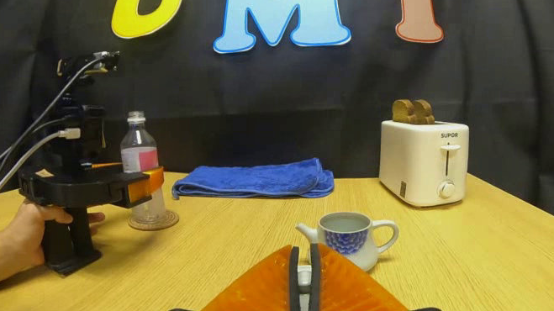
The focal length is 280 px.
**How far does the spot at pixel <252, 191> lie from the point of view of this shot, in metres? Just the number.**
0.557

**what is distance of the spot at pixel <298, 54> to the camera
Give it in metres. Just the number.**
0.622

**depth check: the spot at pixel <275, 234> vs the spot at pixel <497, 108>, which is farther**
spot at pixel <497, 108>

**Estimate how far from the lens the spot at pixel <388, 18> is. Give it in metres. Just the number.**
0.568

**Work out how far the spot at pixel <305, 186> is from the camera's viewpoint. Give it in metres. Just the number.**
0.556

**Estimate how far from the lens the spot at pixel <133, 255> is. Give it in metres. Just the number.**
0.304

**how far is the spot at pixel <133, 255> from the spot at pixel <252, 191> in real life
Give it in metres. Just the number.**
0.300

